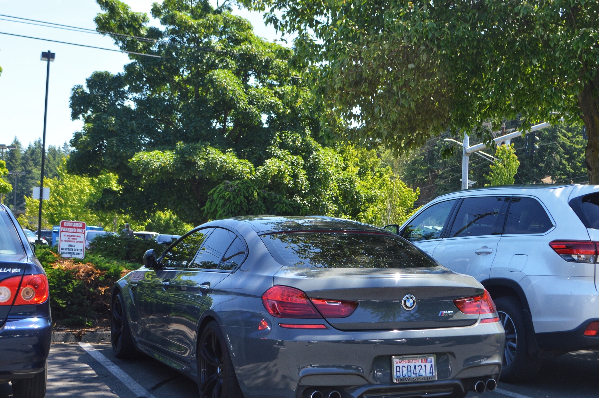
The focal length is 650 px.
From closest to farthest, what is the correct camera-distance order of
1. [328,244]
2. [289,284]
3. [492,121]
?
1. [289,284]
2. [328,244]
3. [492,121]

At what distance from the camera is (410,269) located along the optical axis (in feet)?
15.6

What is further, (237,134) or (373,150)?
(237,134)

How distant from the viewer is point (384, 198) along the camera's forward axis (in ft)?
122

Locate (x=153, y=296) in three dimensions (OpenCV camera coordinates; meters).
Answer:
(-1.39, 0.93, 6.19)

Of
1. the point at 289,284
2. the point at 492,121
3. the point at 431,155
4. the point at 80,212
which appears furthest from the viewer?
the point at 431,155

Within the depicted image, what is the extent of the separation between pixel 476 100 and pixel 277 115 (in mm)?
15346

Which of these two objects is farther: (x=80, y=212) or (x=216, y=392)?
(x=80, y=212)

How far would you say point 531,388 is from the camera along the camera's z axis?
602 centimetres

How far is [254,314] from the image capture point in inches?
171

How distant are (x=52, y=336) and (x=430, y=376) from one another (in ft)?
17.8

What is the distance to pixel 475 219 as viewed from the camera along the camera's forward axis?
23.4 feet

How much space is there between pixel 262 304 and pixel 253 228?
3.43ft

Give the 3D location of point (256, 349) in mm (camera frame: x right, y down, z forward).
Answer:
(-281, 995, 4249)

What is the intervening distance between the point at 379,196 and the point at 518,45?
19.3 metres

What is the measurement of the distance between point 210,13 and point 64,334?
20.7 m

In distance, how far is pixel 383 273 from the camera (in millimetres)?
4473

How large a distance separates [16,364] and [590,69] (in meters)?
8.59

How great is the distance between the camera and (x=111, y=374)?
653 cm

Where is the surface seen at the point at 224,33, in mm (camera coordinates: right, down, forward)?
(-3071, -6793, 26902)

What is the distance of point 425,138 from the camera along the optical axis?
40.5ft

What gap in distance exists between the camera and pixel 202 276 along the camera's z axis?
536 centimetres

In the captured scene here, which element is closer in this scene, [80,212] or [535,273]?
[535,273]
